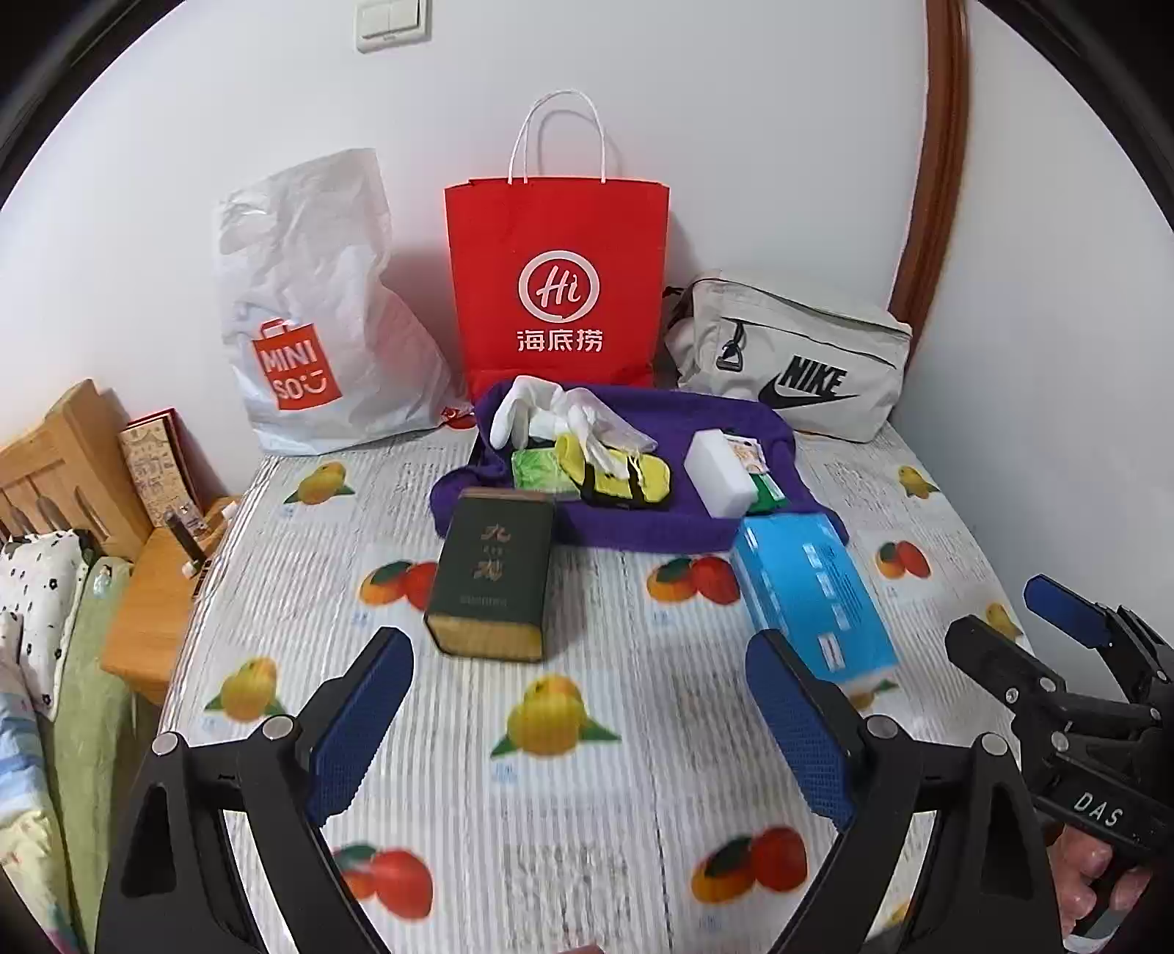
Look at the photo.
(1) In a Ken Burns effect going from the dark green book to the blue tissue pack, does the view drift left or right?
Solution: right
(2) If you cut out the dark green book and the blue tissue pack and pasted them in a row reversing their left-to-right order, which would be leftmost, the dark green book or the blue tissue pack?
Solution: the blue tissue pack
